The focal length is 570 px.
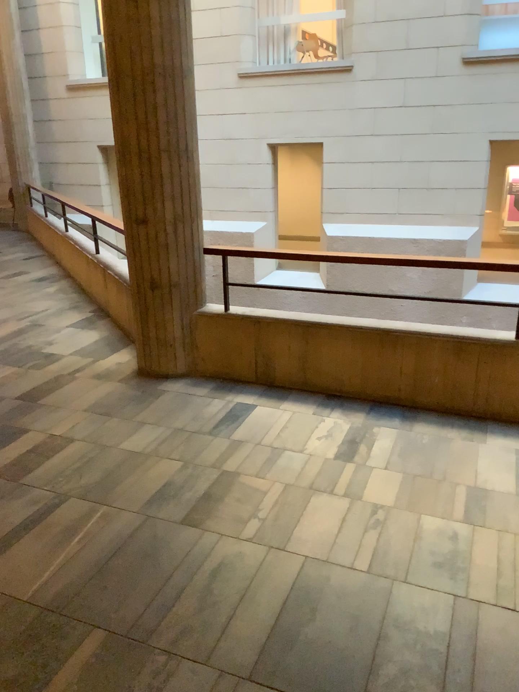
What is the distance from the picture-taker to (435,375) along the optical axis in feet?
11.5

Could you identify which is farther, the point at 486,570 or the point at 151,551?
the point at 151,551

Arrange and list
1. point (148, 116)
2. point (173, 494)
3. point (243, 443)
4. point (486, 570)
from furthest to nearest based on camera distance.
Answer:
point (148, 116) → point (243, 443) → point (173, 494) → point (486, 570)

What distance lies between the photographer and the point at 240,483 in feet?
9.27

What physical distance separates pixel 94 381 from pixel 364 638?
2.71 m

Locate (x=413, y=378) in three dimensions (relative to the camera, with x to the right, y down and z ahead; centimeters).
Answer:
(96, 25, 355)

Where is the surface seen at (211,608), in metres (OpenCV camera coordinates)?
(-0.17, 0.97, 2.07)

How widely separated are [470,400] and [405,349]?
0.49 meters

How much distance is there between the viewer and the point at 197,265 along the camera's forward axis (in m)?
3.95

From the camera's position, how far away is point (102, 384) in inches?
158

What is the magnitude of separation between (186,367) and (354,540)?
2.05m

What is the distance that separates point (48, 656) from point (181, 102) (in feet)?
9.87

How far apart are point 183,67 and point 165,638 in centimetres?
309

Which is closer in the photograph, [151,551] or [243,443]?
[151,551]

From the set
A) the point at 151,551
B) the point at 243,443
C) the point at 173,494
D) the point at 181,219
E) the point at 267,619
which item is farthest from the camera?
the point at 181,219

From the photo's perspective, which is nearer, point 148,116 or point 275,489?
point 275,489

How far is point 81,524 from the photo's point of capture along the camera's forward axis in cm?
254

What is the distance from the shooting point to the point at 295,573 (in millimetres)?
2229

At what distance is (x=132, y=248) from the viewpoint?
381 cm

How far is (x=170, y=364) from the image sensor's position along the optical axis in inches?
161

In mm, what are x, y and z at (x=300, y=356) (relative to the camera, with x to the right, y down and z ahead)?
(277, 122, 3809)

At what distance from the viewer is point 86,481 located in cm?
286

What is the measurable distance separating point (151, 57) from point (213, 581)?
9.62 feet
